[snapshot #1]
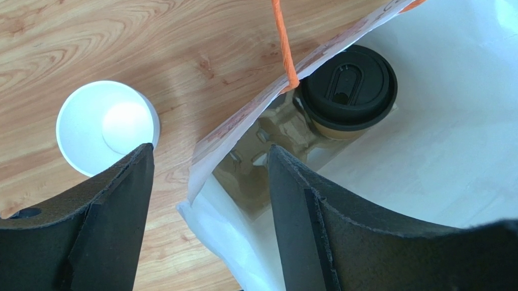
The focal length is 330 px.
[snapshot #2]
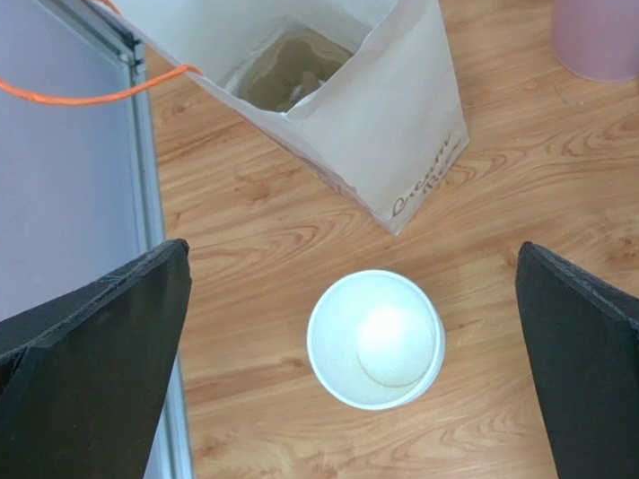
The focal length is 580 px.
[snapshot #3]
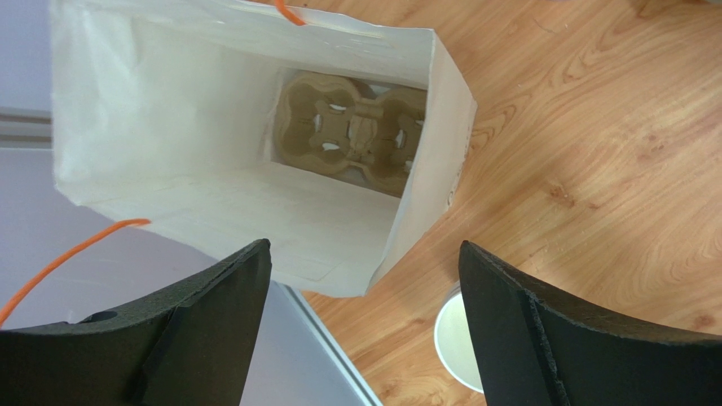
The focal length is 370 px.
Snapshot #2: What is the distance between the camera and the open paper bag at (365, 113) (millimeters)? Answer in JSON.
{"answer_mm": 343}

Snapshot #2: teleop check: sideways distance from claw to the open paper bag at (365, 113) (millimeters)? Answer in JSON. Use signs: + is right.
{"right_mm": 6}

